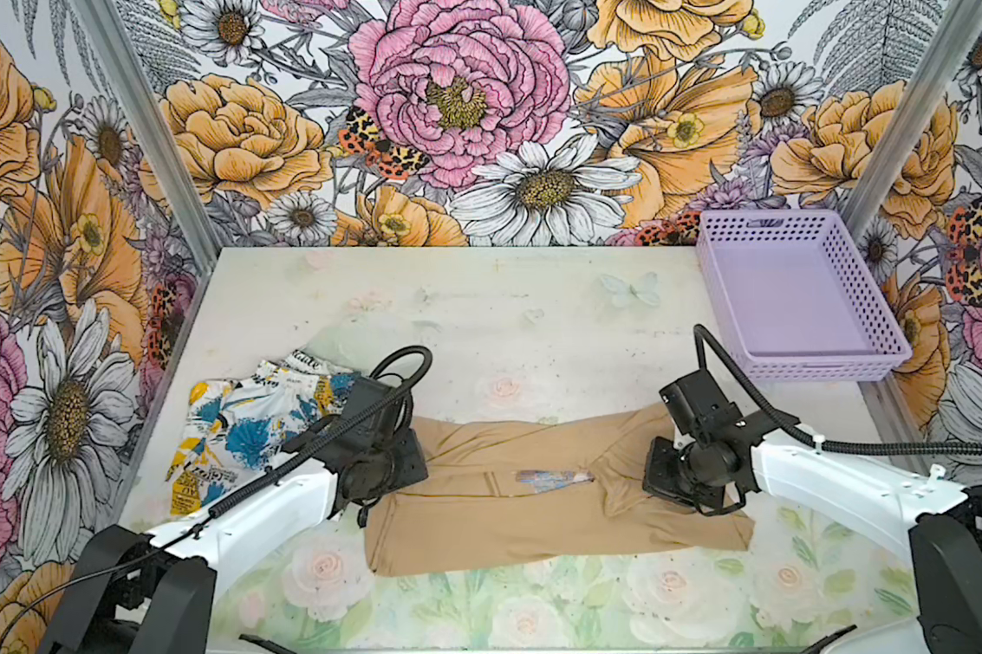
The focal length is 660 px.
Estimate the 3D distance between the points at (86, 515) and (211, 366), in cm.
27.5
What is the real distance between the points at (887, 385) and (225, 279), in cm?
117.7
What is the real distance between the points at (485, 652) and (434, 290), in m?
0.60
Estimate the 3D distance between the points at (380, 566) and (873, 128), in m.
1.02
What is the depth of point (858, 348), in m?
1.11
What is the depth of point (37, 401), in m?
0.81
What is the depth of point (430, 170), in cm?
113.5
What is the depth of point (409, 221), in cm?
123.3
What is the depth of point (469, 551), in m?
0.87
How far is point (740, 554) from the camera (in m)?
0.88
